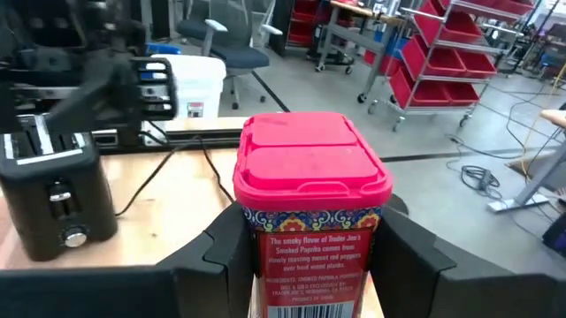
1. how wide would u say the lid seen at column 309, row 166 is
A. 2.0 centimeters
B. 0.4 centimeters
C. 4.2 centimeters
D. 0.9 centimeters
C
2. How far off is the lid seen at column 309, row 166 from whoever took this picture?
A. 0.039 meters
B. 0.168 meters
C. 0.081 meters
C
